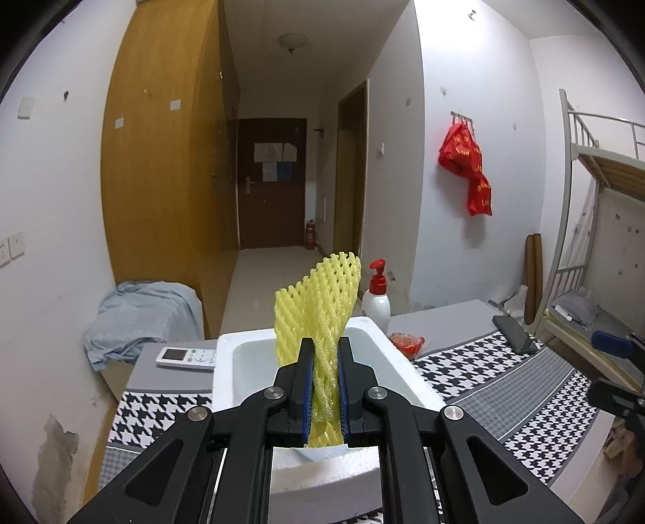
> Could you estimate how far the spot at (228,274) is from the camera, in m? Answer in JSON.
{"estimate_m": 2.44}
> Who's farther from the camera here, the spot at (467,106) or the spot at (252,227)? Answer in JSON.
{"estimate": "spot at (252,227)"}
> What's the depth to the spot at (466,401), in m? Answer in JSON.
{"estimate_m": 0.33}
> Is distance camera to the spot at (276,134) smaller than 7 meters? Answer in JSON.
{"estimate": true}
